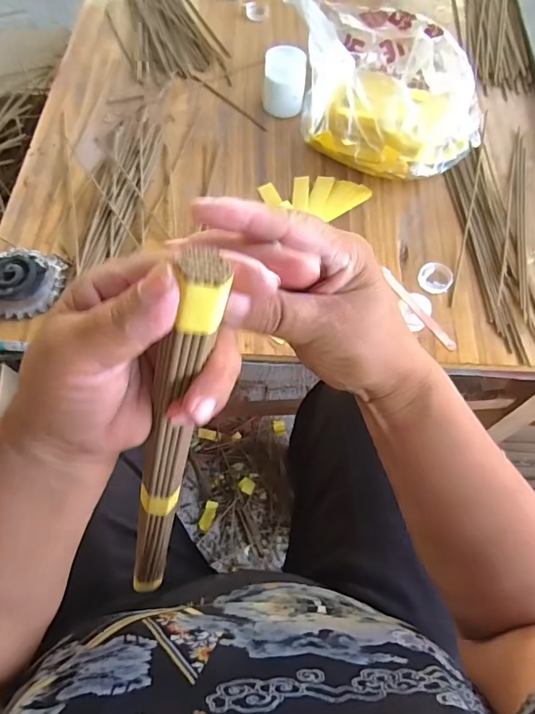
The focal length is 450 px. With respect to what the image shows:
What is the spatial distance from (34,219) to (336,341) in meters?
0.506

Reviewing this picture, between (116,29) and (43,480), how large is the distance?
30.80 inches

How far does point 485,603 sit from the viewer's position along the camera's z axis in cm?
24.6

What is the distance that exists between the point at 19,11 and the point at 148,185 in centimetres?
143.1

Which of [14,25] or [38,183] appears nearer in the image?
[38,183]

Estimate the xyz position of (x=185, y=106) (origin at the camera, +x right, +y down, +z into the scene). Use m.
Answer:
(-0.116, -0.355, 0.652)

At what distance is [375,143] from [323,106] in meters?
0.088

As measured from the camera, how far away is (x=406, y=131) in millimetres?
534

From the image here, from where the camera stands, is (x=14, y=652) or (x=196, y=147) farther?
(x=196, y=147)

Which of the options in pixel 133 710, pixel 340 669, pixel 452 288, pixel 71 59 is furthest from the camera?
pixel 71 59

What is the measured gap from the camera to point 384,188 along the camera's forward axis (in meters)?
0.591

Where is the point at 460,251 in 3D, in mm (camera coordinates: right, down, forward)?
(231, -125, 544)

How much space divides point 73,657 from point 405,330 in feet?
0.776

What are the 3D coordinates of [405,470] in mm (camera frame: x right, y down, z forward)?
(79, 65, 252)

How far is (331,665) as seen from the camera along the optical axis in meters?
0.213

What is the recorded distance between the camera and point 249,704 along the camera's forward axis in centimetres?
18.8

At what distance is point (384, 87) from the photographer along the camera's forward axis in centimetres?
53.4

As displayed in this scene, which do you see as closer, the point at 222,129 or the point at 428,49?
the point at 428,49

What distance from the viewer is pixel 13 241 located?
54.2 centimetres

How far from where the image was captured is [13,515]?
212mm

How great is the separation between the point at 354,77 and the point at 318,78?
0.066 meters

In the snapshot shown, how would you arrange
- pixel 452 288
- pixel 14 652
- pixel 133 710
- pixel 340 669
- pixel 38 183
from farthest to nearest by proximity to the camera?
1. pixel 38 183
2. pixel 452 288
3. pixel 14 652
4. pixel 340 669
5. pixel 133 710

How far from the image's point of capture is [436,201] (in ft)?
1.910
